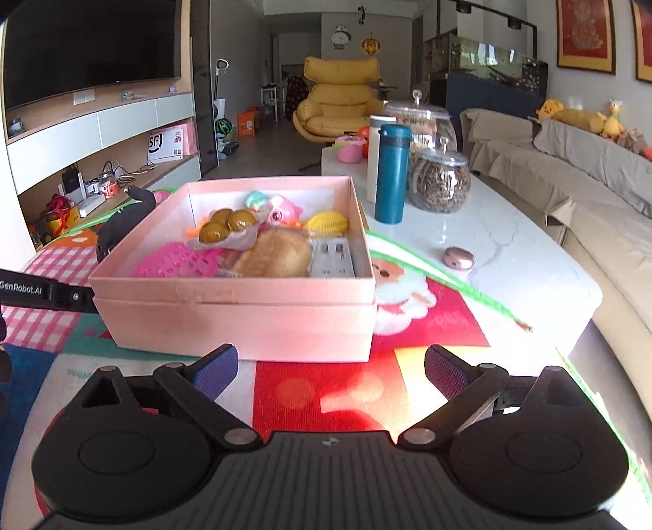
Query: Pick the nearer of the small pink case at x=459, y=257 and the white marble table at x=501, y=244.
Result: The small pink case.
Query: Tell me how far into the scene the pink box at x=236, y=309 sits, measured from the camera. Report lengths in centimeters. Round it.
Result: 17 centimeters.
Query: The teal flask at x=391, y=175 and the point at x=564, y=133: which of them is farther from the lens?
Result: The point at x=564, y=133.
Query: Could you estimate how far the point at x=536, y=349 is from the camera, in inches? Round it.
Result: 9 inches.
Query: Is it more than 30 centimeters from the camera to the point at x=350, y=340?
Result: Nope.
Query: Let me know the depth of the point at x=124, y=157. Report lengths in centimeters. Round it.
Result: 161 centimeters.
